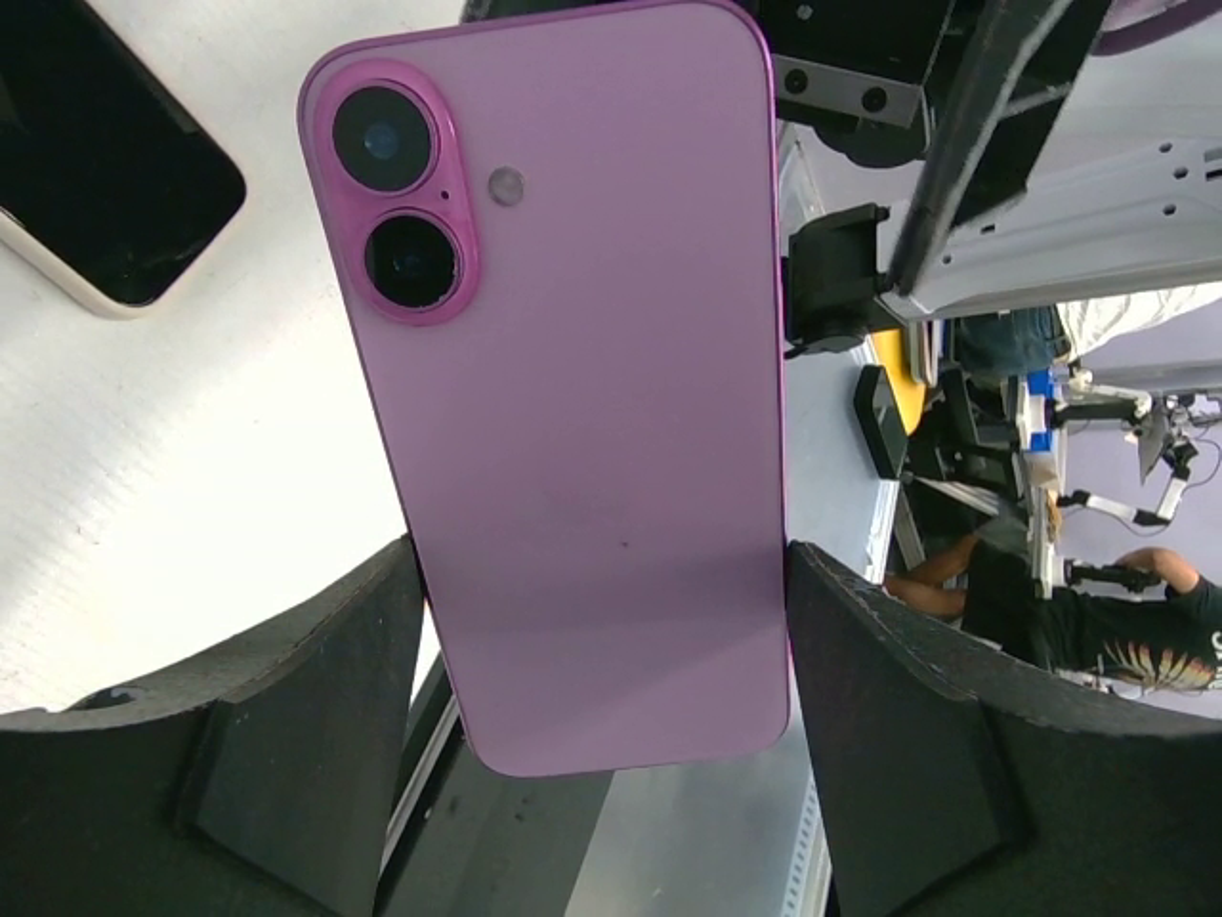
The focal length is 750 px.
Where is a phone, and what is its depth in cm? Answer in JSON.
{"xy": [545, 190], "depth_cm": 11.5}
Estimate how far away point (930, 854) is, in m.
0.081
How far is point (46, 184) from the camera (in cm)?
21.8
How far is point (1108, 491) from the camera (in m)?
3.005
